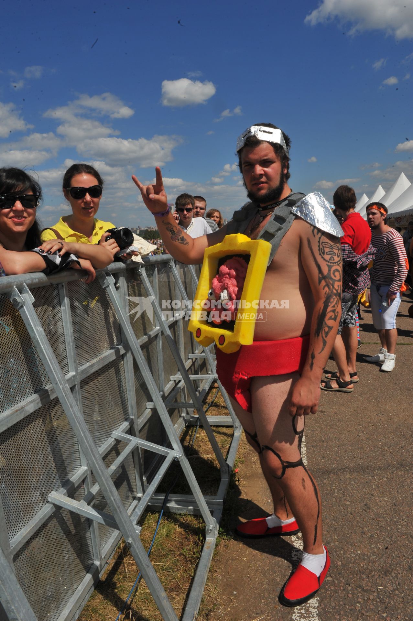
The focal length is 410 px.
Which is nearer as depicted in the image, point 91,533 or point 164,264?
point 91,533

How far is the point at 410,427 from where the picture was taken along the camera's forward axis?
3996mm

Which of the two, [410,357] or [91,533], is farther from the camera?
[410,357]

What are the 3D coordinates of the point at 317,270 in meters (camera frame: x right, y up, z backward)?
(0.53, 0.19, -1.96)

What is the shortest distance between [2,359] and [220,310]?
3.41 ft

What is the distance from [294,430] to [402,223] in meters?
17.9

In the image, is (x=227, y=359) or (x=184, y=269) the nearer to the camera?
(x=227, y=359)

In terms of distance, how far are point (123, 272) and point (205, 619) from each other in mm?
1999

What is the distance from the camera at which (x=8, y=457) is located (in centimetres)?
154

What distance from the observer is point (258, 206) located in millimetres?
2271

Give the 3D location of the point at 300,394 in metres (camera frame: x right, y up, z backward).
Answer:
(0.46, -0.41, -2.00)

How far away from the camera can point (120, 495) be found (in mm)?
2574

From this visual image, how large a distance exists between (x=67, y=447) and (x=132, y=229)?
1.84 meters

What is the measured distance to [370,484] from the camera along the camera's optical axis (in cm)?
313

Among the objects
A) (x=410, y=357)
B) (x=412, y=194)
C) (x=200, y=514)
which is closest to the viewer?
(x=200, y=514)

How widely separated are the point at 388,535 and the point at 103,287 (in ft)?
7.68

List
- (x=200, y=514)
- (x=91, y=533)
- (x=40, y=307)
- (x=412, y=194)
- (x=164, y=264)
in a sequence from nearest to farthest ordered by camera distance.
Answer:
(x=40, y=307) → (x=91, y=533) → (x=200, y=514) → (x=164, y=264) → (x=412, y=194)

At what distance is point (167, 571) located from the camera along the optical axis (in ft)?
8.02

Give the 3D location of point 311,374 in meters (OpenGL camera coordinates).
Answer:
(0.51, -0.31, -2.01)

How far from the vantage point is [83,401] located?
213 cm

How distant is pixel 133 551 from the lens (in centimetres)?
172

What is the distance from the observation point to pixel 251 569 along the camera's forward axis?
2430 mm

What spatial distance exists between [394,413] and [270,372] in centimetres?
289
